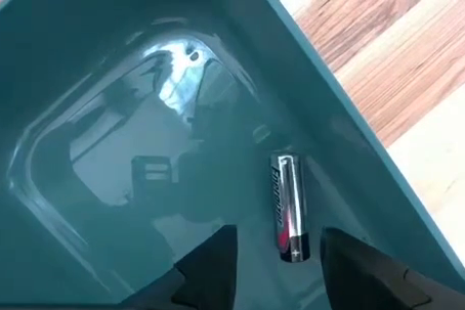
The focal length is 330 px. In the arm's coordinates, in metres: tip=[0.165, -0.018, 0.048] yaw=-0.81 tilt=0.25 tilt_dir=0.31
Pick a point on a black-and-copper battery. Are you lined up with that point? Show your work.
Black-and-copper battery: at (291, 224)
Going straight down, the gripper lands at: (258, 215)
Gap right in the image ≈ 0.011 m
Gap up in the image ≈ -0.001 m
Image right, in the arm's axes = (cos(yaw), sin(yaw)) = (cos(-0.81), sin(-0.81)) = (0.689, -0.724)
Image up, in the arm's axes = (-sin(yaw), cos(yaw)) = (0.724, 0.689)
Move = gap right × image right + gap up × image up = 0.011 × (0.689, -0.724) + (-0.001) × (0.724, 0.689) = (0.007, -0.009) m
Target = tip + move = (0.165, -0.018) + (0.007, -0.009) = (0.172, -0.027) m
Length of the move = √(0.007² + (-0.009)²) = 0.011 m
Lined up (within 0.02 m)? 0.011 < 0.02, so yes
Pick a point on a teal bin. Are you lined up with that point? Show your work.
Teal bin: at (109, 108)
Going straight down, the gripper lands at: (258, 215)
Gap right in the image ≈ -0.067 m
Gap up in the image ≈ 0.049 m
Image right, in the arm's axes = (cos(yaw), sin(yaw)) = (cos(-0.81), sin(-0.81)) = (0.689, -0.724)
Image up, in the arm's axes = (-sin(yaw), cos(yaw)) = (0.724, 0.689)
Move = gap right × image right + gap up × image up = -0.067 × (0.689, -0.724) + 0.049 × (0.724, 0.689) = (-0.011, 0.082) m
Target = tip + move = (0.165, -0.018) + (-0.011, 0.082) = (0.154, 0.064) m
Length of the move = √((-0.011)² + 0.082²) = 0.083 m
Lined up (within 0.02 m)? 0.083 ≥ 0.02, so no
